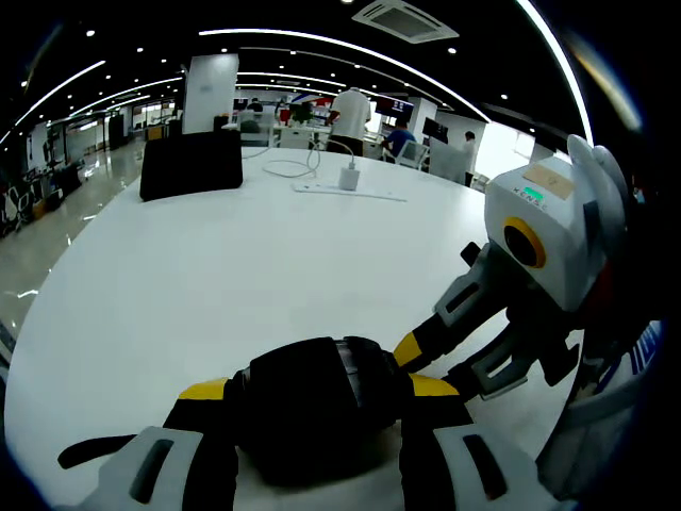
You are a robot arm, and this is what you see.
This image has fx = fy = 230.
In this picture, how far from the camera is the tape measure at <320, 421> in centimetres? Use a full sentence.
Relative to the camera, the tape measure at <320, 421> sits at a depth of 6.4 centimeters.
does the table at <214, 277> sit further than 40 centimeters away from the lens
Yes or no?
no
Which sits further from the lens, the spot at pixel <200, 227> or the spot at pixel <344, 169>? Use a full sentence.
Of the spot at pixel <344, 169> and the spot at pixel <200, 227>, the more distant from the viewpoint is the spot at pixel <344, 169>.
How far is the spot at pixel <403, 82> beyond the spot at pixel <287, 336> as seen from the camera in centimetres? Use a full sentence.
Depth-wise, the spot at pixel <403, 82> exceeds the spot at pixel <287, 336> by 403.4 centimeters.
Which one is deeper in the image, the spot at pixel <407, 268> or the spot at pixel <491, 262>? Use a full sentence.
Seen from the camera, of the spot at pixel <491, 262> and the spot at pixel <407, 268> the further one is the spot at pixel <407, 268>.
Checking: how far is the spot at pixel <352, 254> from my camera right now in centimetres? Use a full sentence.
The distance from the camera to the spot at pixel <352, 254> is 30.0 centimeters.
